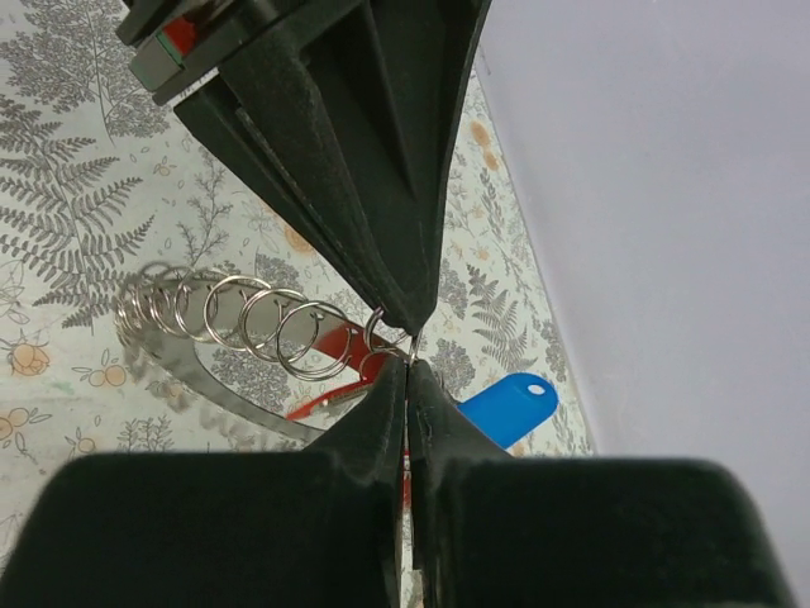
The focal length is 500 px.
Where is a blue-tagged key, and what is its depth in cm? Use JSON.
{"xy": [522, 399], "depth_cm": 16.8}
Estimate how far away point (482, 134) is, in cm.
68.3
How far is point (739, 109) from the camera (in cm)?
51.0
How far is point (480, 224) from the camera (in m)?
0.609
